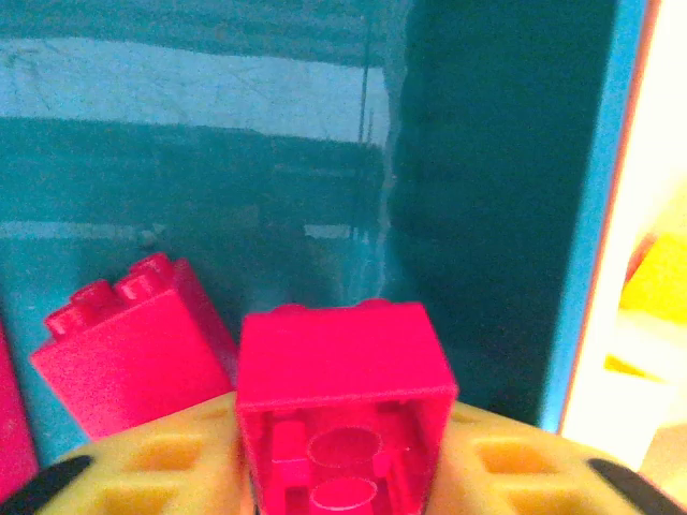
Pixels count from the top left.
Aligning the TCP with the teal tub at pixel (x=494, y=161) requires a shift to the right.
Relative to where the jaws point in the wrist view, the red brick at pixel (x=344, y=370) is 1.1 in up.
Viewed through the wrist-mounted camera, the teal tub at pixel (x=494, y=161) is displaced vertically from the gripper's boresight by 2.0 in up.
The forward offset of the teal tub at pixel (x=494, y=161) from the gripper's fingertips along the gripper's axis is 0.9 in.
